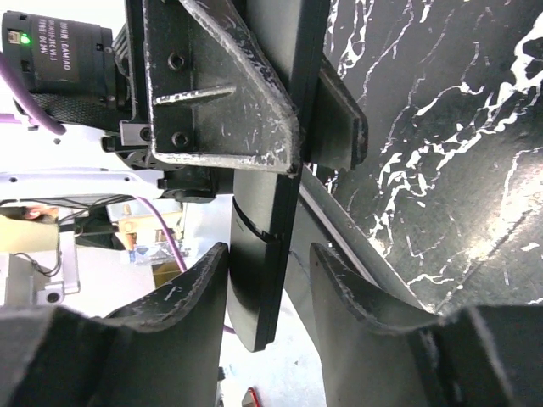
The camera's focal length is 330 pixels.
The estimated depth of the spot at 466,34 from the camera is 21.7 cm.
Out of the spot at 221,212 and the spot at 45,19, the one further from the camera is the spot at 221,212.
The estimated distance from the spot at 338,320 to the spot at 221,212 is 61.9 cm.
